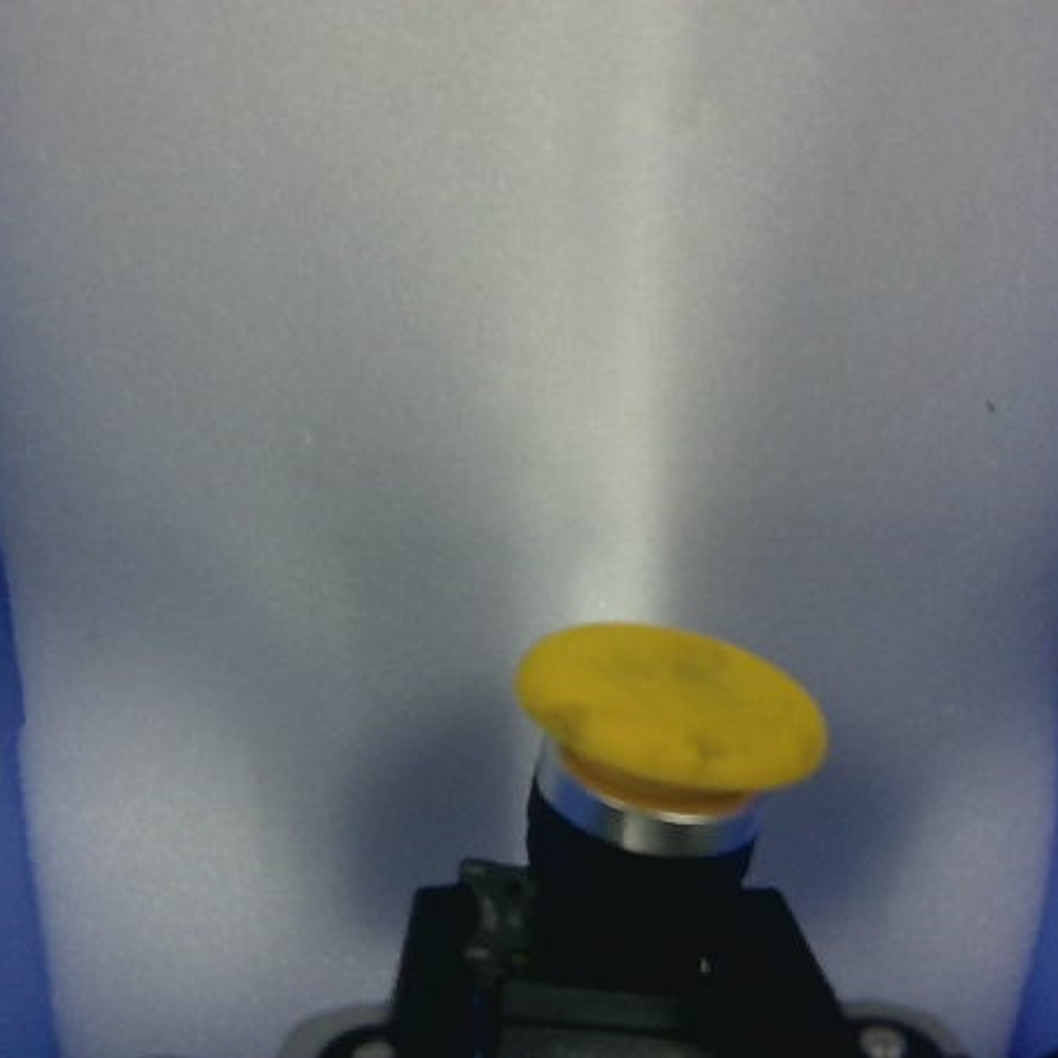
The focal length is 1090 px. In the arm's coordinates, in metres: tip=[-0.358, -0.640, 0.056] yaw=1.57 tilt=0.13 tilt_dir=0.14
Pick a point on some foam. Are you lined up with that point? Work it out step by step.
Foam: pixel (405, 339)
Where the gripper would land: (596, 951)
Error right in the image ≈ -0.025 m
Error up in the image ≈ 0.088 m
Image right, in the arm's axes = (cos(yaw), sin(yaw)) = (cos(1.57), sin(1.57)) = (0.001, 1.000)
Image up, in the arm's axes = (-sin(yaw), cos(yaw)) = (-1.000, 0.001)
Move = error right × image right + error up × image up = -0.025 × (0.001, 1.000) + 0.088 × (-1.000, 0.001) = (-0.088, -0.025) m
Goal = tip + move = (-0.358, -0.640) + (-0.088, -0.025) = (-0.446, -0.665) m
Length of the move = √((-0.088)² + (-0.025)²) = 0.091 m
Lined up (within 0.02 m)? 0.091 ≥ 0.02, so no
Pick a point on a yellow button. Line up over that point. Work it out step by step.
Yellow button: pixel (664, 718)
Where the gripper would land: (596, 951)
Error right in the image ≈ 0.009 m
Error up in the image ≈ 0.041 m
Image right, in the arm's axes = (cos(yaw), sin(yaw)) = (cos(1.57), sin(1.57)) = (0.001, 1.000)
Image up, in the arm's axes = (-sin(yaw), cos(yaw)) = (-1.000, 0.001)
Move = error right × image right + error up × image up = 0.009 × (0.001, 1.000) + 0.041 × (-1.000, 0.001) = (-0.041, 0.009) m
Goal = tip + move = (-0.358, -0.640) + (-0.041, 0.009) = (-0.399, -0.631) m
Length of the move = √((-0.041)² + 0.009²) = 0.042 m
Lined up already (within 0.02 m)? 0.042 ≥ 0.02, so no
